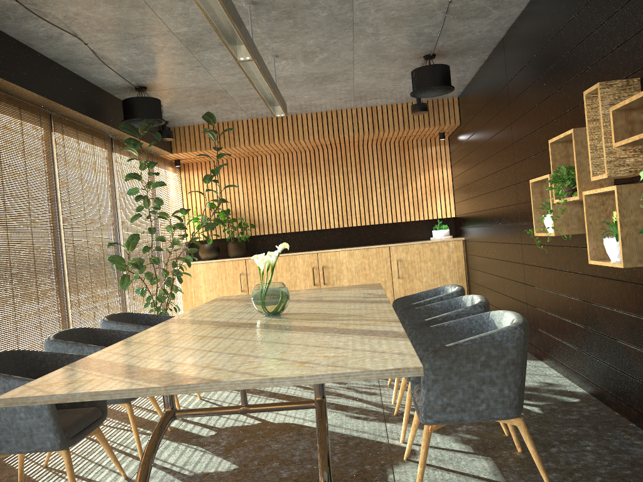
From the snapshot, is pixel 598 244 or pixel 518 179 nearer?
pixel 598 244

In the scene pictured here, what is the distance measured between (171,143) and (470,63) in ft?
15.8

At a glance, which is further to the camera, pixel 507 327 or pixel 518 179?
pixel 518 179

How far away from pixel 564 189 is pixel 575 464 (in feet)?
6.13

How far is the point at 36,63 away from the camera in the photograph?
207 inches

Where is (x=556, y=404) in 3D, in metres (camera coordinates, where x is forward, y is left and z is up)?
(4.41, -1.86, -1.29)

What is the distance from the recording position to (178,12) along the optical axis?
186 inches

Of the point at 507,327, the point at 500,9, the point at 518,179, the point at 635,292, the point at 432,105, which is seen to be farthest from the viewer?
the point at 432,105

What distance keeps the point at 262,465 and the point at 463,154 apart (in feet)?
20.9

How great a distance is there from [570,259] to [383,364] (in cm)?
305

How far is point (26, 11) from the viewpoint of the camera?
444cm

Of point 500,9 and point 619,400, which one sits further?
point 500,9

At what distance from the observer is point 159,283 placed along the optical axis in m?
8.64

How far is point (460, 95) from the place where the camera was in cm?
855

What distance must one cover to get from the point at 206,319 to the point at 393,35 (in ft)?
11.4

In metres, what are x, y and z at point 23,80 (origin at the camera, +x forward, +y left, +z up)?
(5.02, 2.68, 1.45)

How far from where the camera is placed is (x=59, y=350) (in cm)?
404

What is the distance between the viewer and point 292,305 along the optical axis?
479 cm

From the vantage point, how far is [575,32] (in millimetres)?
4221

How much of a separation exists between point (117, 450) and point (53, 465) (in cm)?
44

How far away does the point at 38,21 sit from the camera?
4632mm

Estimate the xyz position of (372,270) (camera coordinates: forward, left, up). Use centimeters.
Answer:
(939, -86, -50)

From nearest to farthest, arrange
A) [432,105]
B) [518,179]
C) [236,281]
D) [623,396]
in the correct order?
1. [623,396]
2. [518,179]
3. [432,105]
4. [236,281]
